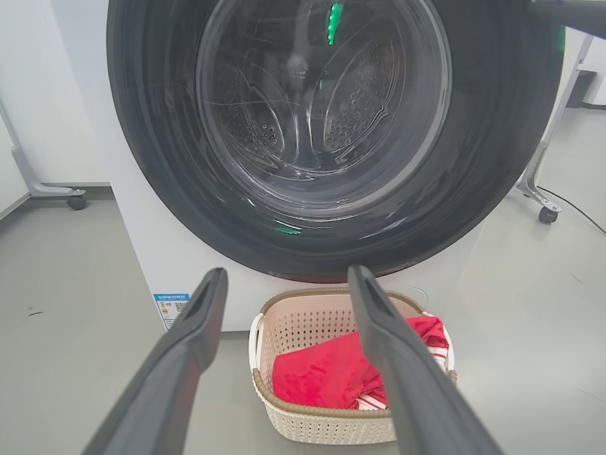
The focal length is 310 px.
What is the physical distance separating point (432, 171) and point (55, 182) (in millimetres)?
1225

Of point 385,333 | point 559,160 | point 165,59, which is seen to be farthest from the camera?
point 559,160

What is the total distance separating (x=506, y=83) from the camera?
1.050 feet

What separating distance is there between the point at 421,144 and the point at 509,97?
0.361 ft

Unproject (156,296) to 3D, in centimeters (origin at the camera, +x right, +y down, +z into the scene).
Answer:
(-26.2, 12.5, 54.8)

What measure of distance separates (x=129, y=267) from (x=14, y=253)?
338 millimetres

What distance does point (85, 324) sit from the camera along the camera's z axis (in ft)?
1.992

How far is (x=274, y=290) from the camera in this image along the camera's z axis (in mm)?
553

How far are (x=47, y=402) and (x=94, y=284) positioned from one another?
0.925 feet

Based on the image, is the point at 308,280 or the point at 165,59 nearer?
the point at 165,59

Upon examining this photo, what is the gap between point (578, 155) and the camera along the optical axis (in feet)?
5.314

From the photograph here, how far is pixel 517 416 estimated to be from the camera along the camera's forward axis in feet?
1.673

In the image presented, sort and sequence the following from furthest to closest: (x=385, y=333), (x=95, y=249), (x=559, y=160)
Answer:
1. (x=559, y=160)
2. (x=95, y=249)
3. (x=385, y=333)

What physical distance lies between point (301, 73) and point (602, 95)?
367.9cm

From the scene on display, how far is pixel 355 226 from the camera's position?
45.0 centimetres

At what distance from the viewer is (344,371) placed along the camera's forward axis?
0.436 meters

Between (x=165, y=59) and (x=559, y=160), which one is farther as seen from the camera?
(x=559, y=160)

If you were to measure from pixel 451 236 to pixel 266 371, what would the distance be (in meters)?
0.329

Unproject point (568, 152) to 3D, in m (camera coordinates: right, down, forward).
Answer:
(1.366, -0.386, 1.650)

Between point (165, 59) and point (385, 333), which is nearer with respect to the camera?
point (385, 333)

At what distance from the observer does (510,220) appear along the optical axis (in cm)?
104.0

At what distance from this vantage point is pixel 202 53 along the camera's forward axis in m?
0.354

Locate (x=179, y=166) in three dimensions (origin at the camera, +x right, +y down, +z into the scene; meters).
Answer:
(-0.163, -0.080, 0.402)
